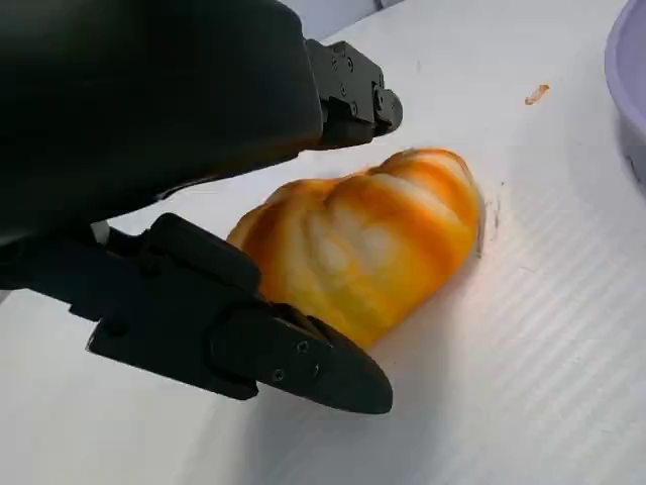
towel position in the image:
Not found
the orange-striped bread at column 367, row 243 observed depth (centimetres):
12
